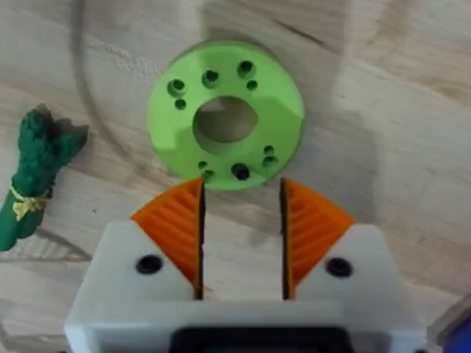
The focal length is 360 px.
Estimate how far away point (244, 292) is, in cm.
30.1
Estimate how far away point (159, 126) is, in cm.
20.1
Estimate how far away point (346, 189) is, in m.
0.246
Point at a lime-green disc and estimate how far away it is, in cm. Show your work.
Position in the image: (227, 69)
Edges: (171, 63), (279, 171)
Apparent size = sqrt((279 - 171)^2 + (171 - 63)^2) = 153 px
Physical size ≈ 8.6 cm
Depth = focal length * physical size / apparent size = 360 * 8.6 / 153 = 20.2 cm
